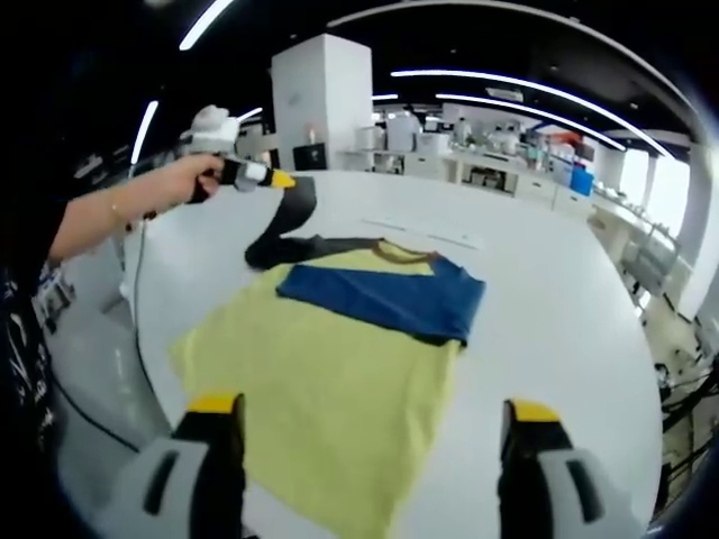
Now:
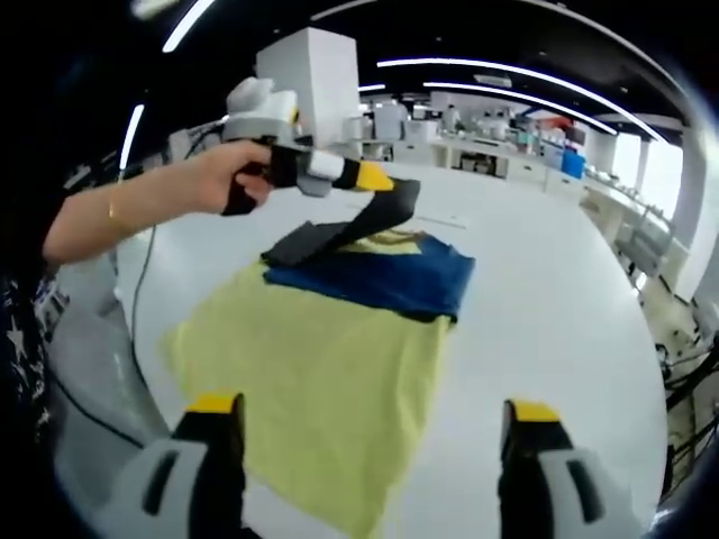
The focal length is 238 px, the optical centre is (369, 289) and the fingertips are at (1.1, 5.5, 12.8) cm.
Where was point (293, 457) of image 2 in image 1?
[301, 469]
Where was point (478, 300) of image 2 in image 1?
[487, 322]
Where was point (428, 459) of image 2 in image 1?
[435, 478]
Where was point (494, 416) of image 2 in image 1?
[496, 419]
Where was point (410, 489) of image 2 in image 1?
[417, 504]
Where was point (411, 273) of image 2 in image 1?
[423, 294]
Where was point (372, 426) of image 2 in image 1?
[381, 443]
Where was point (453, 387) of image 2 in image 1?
[460, 410]
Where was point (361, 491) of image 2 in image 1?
[368, 504]
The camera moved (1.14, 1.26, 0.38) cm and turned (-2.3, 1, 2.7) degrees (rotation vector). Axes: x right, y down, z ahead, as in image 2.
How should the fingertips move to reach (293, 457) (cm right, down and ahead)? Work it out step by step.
Match in image 1: (301, 469)
Lens distortion: too large to triangulate
Estimated depth ≈ 16.0 cm
Right of the camera ≈ -6.5 cm
Down from the camera ≈ 14.6 cm
Offset = (right, down, depth) − fingertips = (-6.5, 14.6, 16.0) − (1.1, 5.5, 12.8) = (-7.6, 9.1, 3.2) cm
Between the fingers? no
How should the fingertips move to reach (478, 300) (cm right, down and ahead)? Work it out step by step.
Match in image 1: (487, 322)
Lens distortion: small
Corrected for the turn = (487, 322) rotated by (2.3, -1, -2.7) degrees = (483, 307)
Shift in y = 307 − 300 = 7 px, too small to triangulate
Estimated depth ≈ 28.9 cm
Right of the camera ≈ 14.3 cm
Down from the camera ≈ 1.5 cm
Offset = (right, down, depth) − fingertips = (14.3, 1.5, 28.9) − (1.1, 5.5, 12.8) = (13.2, -4.0, 16.1) cm
Between the fingers? no
